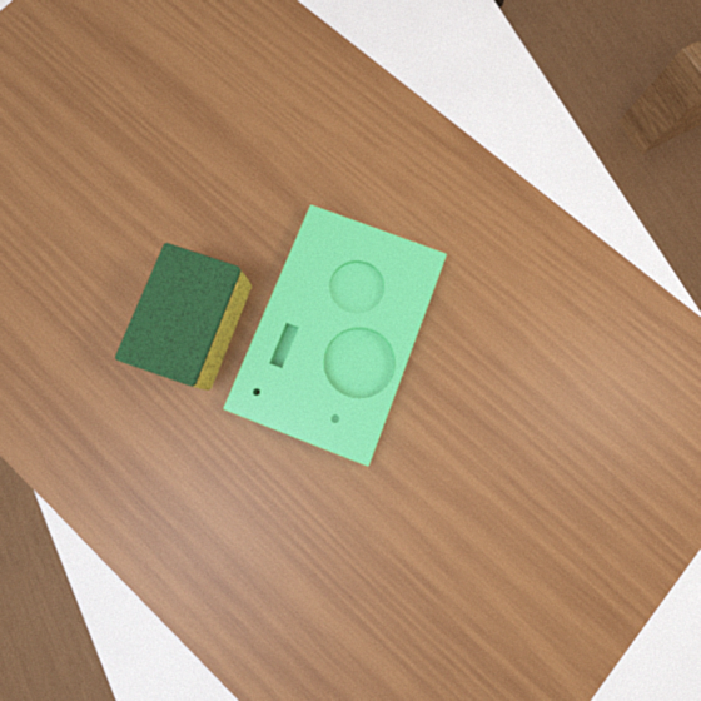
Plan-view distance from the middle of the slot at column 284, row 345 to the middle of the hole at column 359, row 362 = 5.6 cm
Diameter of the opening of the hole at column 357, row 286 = 4.1 cm
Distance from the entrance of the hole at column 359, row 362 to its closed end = 0.9 cm
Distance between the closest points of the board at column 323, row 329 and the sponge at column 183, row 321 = 1.7 cm
